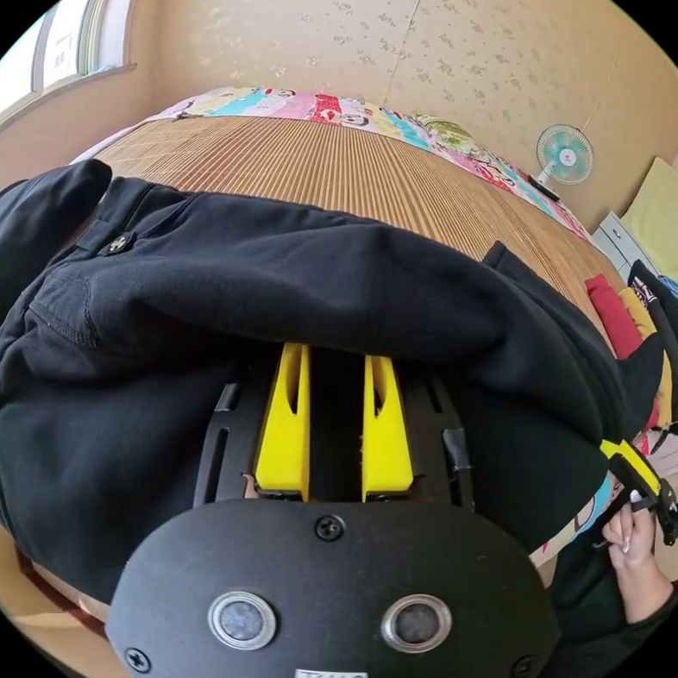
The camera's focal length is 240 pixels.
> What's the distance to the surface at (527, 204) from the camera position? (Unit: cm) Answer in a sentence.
In this image, the depth of the surface at (527, 204) is roughly 64.3 cm.
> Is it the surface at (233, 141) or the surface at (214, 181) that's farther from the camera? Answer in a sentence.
Of the surface at (233, 141) and the surface at (214, 181), the more distant from the viewpoint is the surface at (233, 141).
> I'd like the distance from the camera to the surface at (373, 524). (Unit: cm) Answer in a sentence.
Measured from the camera, the surface at (373, 524) is 4.6 cm away.
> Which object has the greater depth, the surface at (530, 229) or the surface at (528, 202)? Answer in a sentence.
Between the surface at (530, 229) and the surface at (528, 202), the object deeper in the scene is the surface at (528, 202).
